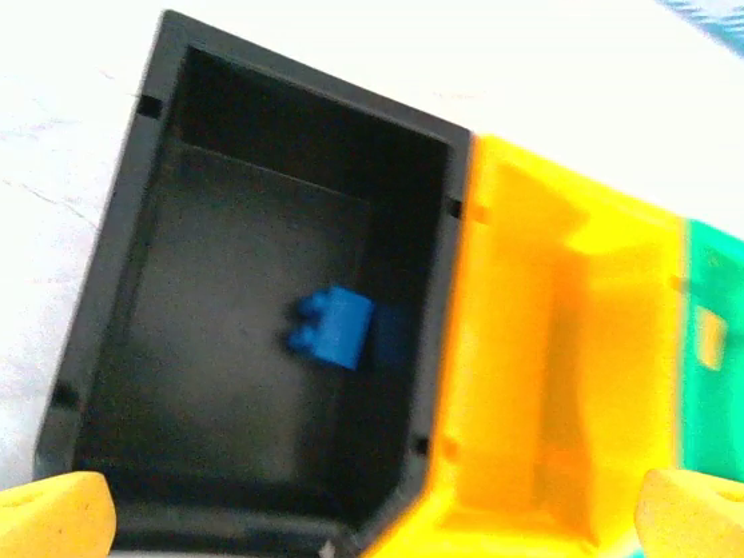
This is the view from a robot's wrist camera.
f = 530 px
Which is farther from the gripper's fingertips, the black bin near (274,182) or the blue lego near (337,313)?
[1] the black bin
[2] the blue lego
1
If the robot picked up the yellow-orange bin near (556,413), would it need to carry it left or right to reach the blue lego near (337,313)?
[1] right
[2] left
2
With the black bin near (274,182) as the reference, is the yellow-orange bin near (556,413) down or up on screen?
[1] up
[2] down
2
